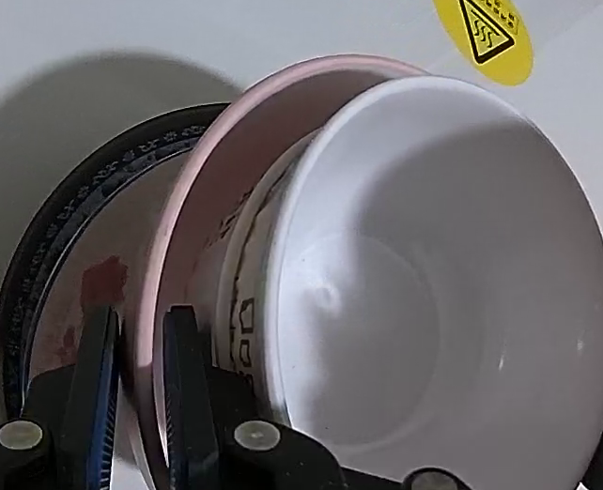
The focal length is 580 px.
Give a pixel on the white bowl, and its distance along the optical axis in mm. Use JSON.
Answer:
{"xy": [416, 289], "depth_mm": 174}

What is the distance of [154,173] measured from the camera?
0.603 ft

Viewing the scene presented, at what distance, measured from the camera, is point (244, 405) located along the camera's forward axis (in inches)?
3.58

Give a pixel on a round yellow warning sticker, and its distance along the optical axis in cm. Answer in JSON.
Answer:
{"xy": [487, 22], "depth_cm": 36.7}

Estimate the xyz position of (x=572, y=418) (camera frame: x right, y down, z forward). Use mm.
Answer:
(80, 50, 148)

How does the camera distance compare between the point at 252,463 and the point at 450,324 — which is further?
the point at 450,324

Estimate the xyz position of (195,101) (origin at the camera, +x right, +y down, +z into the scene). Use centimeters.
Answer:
(-4.5, -6.2, 24.3)

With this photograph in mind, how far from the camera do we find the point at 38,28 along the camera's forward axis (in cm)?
21.4

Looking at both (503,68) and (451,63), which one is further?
(503,68)

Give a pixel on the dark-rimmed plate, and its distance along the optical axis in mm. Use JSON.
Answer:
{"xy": [59, 223], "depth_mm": 168}

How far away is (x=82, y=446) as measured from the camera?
0.074m

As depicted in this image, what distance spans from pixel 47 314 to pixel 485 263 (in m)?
0.132

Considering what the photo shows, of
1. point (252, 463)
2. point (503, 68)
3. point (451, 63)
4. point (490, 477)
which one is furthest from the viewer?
point (503, 68)

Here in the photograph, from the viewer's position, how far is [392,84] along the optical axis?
122 millimetres

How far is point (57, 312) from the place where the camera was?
0.538 feet

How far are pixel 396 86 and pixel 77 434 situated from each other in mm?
94

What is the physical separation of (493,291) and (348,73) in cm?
7.8

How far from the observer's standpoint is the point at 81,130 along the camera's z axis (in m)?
0.215

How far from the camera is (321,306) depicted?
16.3cm

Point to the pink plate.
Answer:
(200, 186)

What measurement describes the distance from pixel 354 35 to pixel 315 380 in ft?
0.674
